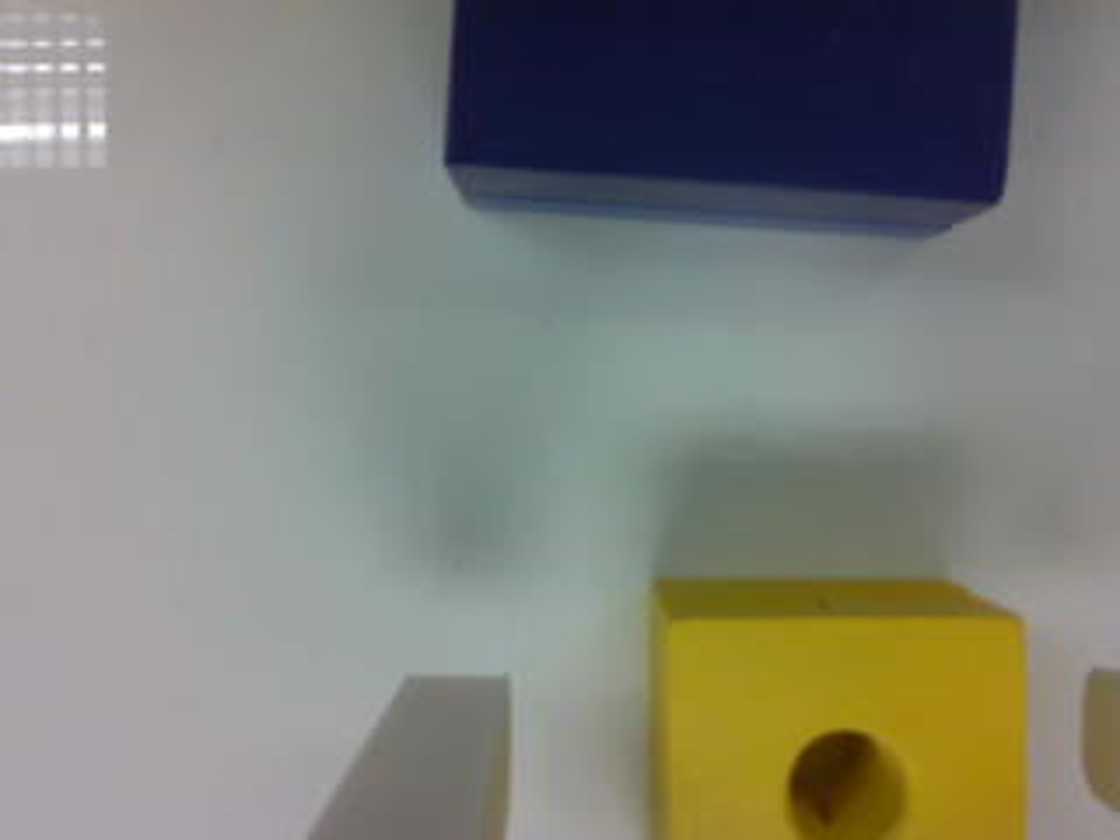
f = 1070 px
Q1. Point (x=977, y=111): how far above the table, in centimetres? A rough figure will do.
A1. ~3 centimeters

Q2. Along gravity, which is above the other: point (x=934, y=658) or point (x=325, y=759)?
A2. point (x=934, y=658)

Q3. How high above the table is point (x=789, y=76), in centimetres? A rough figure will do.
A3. ~3 centimeters

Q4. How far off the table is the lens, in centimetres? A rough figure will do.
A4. ~18 centimeters

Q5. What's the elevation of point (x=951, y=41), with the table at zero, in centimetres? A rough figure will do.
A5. ~3 centimeters

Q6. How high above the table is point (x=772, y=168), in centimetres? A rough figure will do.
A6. ~3 centimeters

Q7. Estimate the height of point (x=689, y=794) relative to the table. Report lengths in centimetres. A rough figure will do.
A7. ~3 centimeters

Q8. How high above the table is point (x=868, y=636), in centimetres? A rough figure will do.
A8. ~3 centimeters

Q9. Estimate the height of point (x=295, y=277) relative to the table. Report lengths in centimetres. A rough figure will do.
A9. ~0 centimeters

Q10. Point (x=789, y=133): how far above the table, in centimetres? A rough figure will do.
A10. ~3 centimeters

